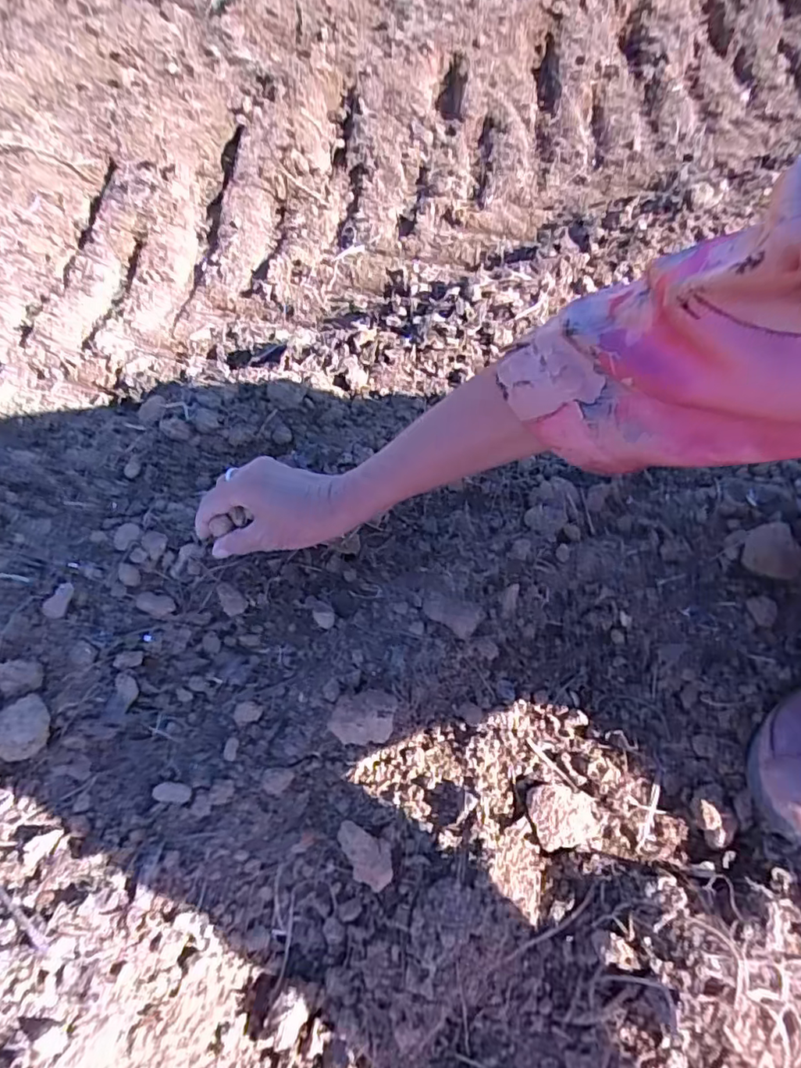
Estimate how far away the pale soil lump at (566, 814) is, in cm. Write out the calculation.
Edges: (528, 818), (598, 818)
True size ≈ 4.9 cm
Size in the image = 598 - 528 = 70 px
Focal length ≈ 550 px
Distance = focal length × true size / size in the image = 550 × 4.9 / 70 = 38.5 cm
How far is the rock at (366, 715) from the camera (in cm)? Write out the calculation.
Edges: (327, 722), (394, 721)
True size ≈ 4.8 cm
Size in the image = √((394 - 327)² + (722 - 721)²) = 67 px
Distance = focal length × true size / size in the image = 550 × 4.8 / 67 = 39.4 cm
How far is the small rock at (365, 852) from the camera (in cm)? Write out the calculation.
Edges: (337, 840), (393, 872)
True size ≈ 4.3 cm
Size in the image = √((393 - 337)² + (872 - 840)²) = 64 px
Distance = focal length × true size / size in the image = 550 × 4.3 / 64 = 37.0 cm
